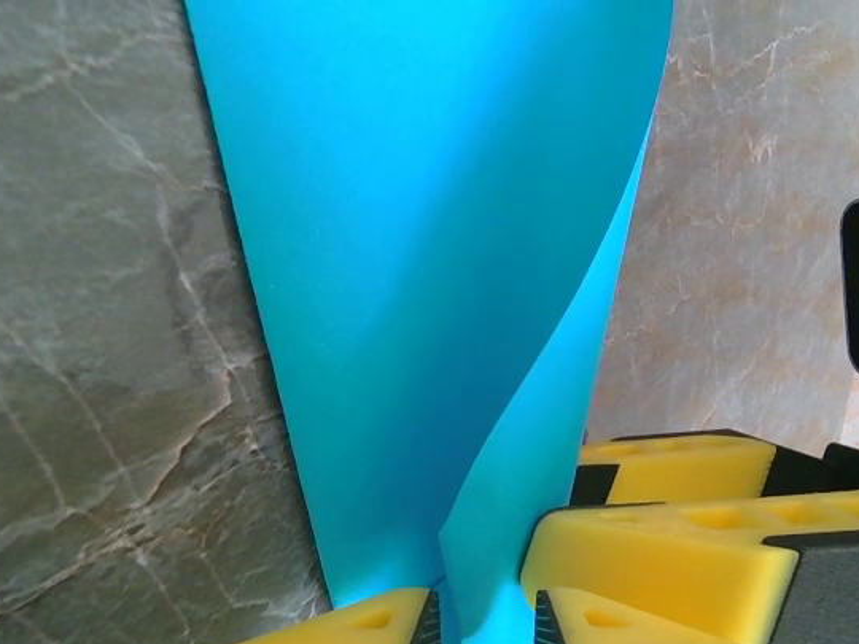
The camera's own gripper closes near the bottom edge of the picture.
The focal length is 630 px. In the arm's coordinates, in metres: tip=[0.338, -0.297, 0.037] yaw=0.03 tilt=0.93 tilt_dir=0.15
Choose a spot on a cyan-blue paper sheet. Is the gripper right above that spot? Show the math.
Cyan-blue paper sheet: pixel (431, 158)
Spot straight below the gripper: (470, 606)
Offset right in the picture ≈ 0.014 m (measured parallel to the ground, though from here the point appears left of the landing spot)
Offset up in the picture ≈ 0.065 m
Picture right, in the arm's axes = (cos(yaw), sin(yaw)) = (cos(0.03), sin(0.03)) = (1.000, 0.030)
Picture up, in the arm's axes = (-sin(yaw), cos(yaw)) = (-0.030, 1.000)
Move = offset right × picture right + offset up × picture up = 0.014 × (1.000, 0.030) + 0.065 × (-0.030, 1.000) = (0.012, 0.065) m
Target = tip + move = (0.338, -0.297) + (0.012, 0.065) = (0.350, -0.232) m
Length of the move = √(0.012² + 0.065²) = 0.066 m
Lined up (within 0.02 m)? 0.066 ≥ 0.02, so no
